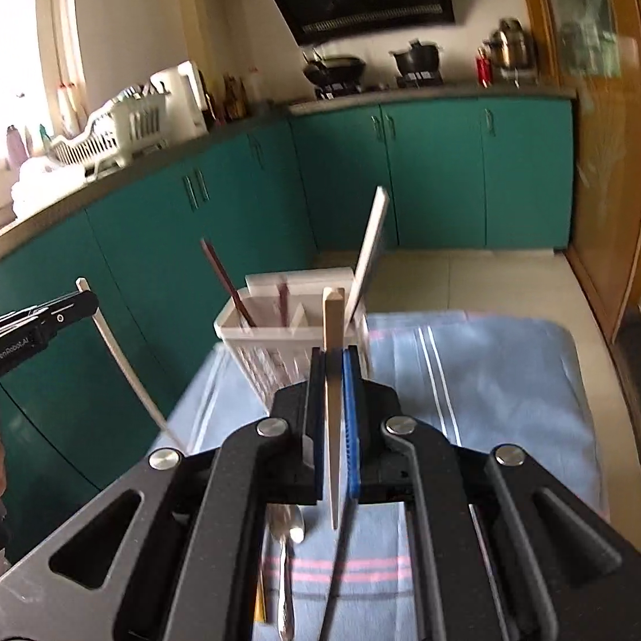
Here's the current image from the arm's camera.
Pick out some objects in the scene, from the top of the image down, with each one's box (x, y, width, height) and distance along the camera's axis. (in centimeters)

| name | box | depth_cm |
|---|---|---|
| stainless steel pot | [485, 18, 49, 52] | 132.6 |
| black cooking pot | [390, 40, 50, 36] | 139.5 |
| red can | [475, 47, 17, 41] | 149.6 |
| black cooking pot | [303, 56, 62, 31] | 148.7 |
| white dish rack | [46, 93, 122, 81] | 76.2 |
| white dish rack | [214, 268, 155, 143] | 33.8 |

